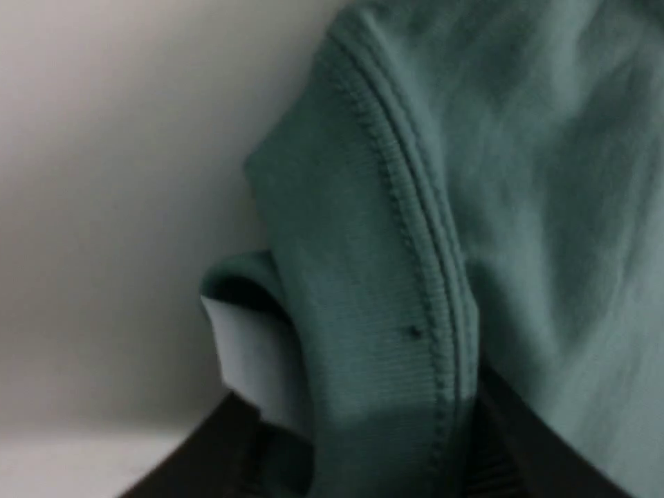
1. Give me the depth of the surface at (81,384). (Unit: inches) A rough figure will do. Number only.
4
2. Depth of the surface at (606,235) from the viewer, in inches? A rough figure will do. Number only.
6
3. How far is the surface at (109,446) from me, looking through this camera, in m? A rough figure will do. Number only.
0.11
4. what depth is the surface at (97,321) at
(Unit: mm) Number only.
105
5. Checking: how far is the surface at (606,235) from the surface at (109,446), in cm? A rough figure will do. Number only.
11
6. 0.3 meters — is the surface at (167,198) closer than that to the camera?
yes
